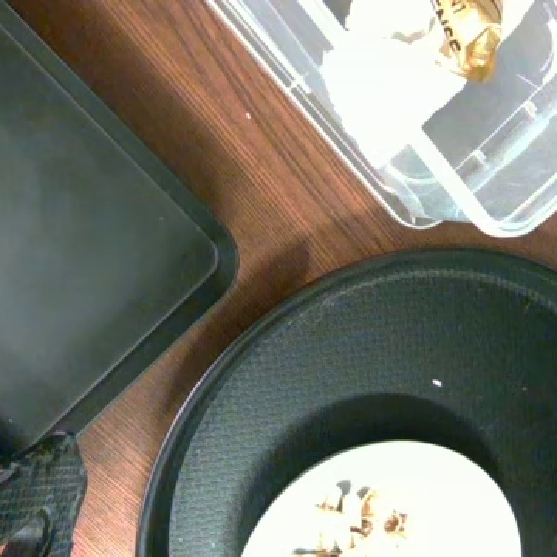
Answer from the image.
With 0.09 m more along my pointing direction, would I still be short of the black tray at (447, 348)? Yes.
How far left or right should I steer the arm to line up with the black tray at (447, 348)? Answer in metres. Count right as positive. 0.076
